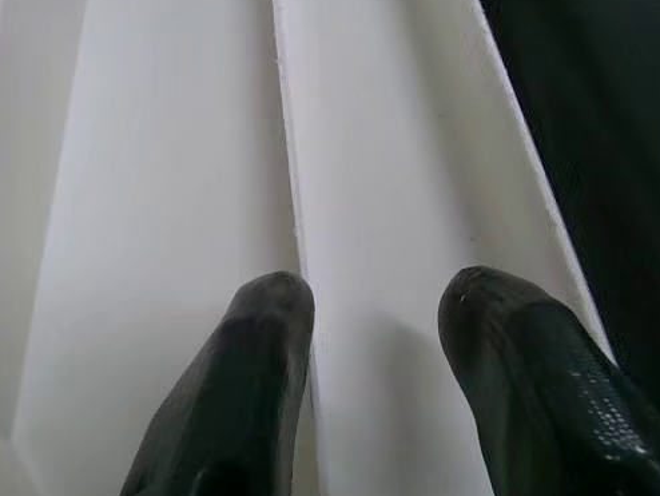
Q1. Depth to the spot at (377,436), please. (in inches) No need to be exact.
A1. 4 in

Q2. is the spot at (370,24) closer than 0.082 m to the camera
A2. No

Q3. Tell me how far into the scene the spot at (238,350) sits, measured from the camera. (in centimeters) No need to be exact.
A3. 7 cm

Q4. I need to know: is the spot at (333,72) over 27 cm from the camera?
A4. No

